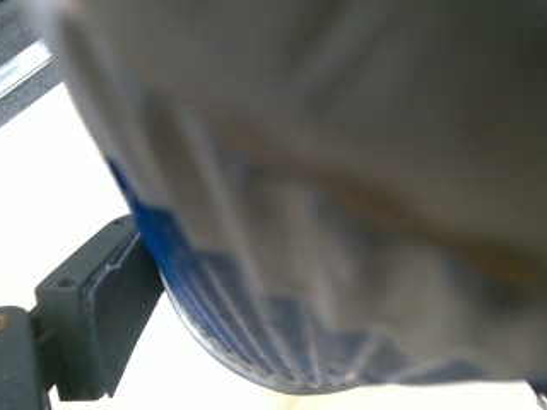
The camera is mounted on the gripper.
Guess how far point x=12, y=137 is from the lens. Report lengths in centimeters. Roughly 39.1cm.
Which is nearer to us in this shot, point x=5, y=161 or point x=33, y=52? Should be point x=5, y=161.
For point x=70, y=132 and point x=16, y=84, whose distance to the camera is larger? Point x=16, y=84 lies farther out.
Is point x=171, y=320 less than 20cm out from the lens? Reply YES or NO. NO
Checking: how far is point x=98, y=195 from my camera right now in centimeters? Somewhere near 37.8cm.
